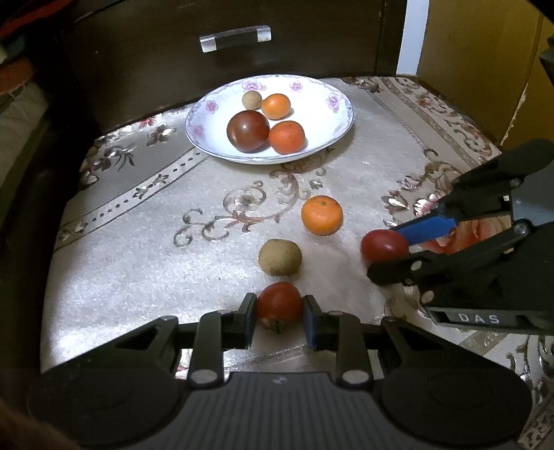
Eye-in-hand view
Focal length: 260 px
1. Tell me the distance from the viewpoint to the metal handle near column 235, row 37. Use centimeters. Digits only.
24.1
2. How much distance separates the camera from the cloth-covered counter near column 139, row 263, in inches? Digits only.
7.5
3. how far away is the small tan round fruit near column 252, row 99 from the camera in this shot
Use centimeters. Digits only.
27.6
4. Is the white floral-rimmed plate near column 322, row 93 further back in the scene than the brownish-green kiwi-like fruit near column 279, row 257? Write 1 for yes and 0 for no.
1
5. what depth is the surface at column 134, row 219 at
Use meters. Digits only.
0.216
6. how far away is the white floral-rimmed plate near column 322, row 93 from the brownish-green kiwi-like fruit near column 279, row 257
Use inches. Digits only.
8.8
